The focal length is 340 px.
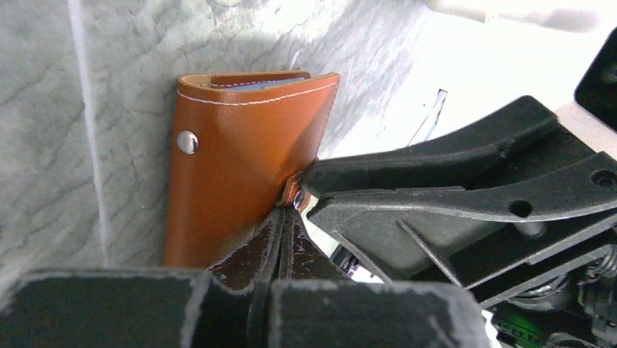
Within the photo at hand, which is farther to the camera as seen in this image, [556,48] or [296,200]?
[556,48]

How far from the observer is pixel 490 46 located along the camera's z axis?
47.1 cm

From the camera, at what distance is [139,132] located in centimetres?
8.9

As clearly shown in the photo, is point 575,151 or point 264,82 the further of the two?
point 575,151

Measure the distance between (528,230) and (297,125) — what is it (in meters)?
0.109

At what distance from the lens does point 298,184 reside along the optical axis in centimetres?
14.4

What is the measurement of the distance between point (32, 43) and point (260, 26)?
0.066 m

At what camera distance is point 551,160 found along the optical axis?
144 mm

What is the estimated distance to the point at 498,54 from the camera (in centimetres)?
47.2

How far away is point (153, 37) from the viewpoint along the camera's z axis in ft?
0.262

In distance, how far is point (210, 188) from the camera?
104 mm

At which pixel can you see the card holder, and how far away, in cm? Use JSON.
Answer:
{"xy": [235, 149], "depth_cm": 10.3}

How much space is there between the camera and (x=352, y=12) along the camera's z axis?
0.160m

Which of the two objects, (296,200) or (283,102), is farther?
(296,200)

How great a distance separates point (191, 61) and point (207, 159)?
28 millimetres

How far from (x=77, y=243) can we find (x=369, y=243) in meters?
0.108

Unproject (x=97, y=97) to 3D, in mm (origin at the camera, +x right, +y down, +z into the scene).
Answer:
(-48, -17, 75)

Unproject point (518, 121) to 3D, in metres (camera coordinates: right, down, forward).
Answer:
(0.098, -0.025, 0.159)

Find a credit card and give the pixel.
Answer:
(262, 85)
